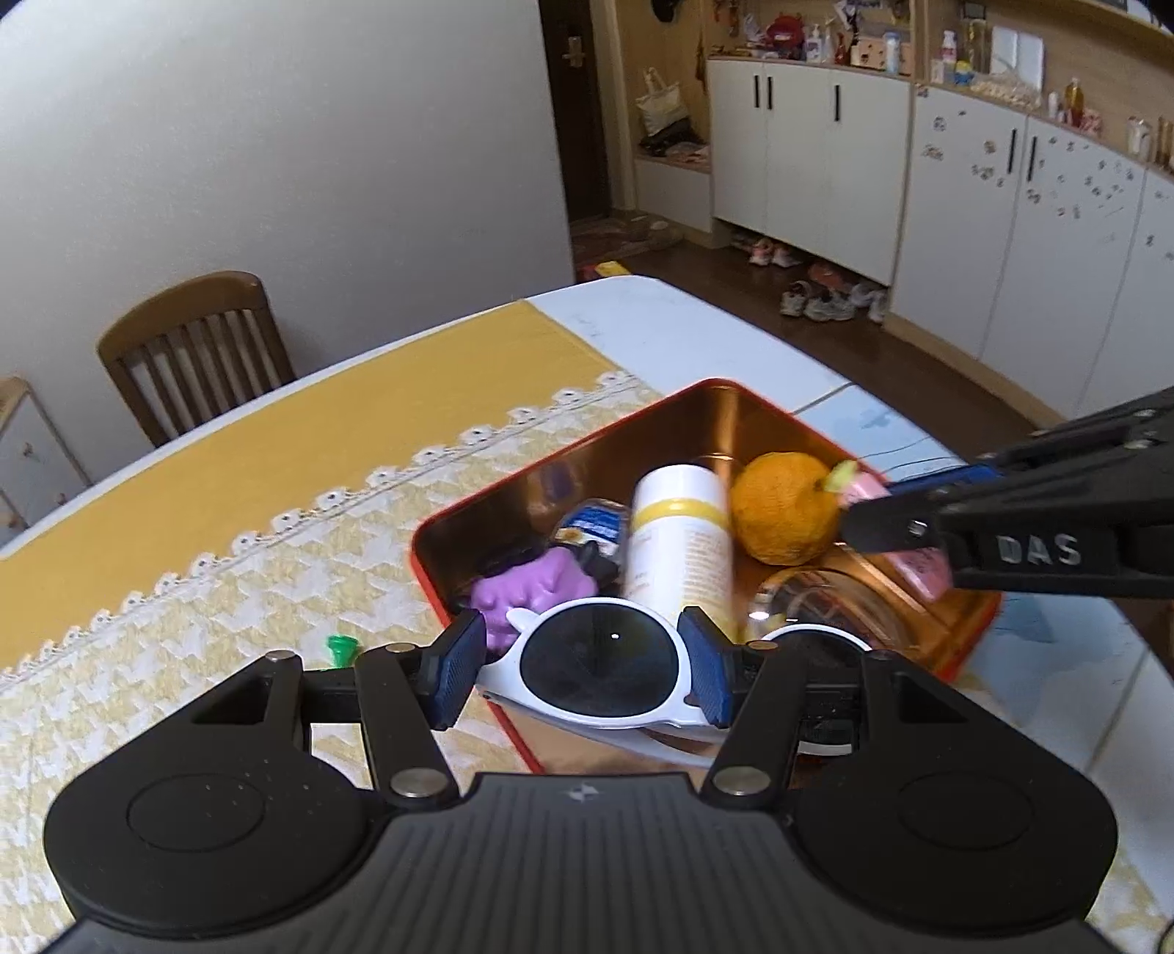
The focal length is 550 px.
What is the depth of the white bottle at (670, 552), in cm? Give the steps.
Actual size ~ 4.6 cm
Opposite edges: (624, 553), (733, 551)
Apparent size = sqrt((733 - 624)**2 + (553 - 551)**2) = 109 px
Distance = focal length * actual size / apparent size = 550 * 4.6 / 109 = 23.2 cm
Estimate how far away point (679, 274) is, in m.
2.301
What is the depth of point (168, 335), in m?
0.832
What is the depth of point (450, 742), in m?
0.218
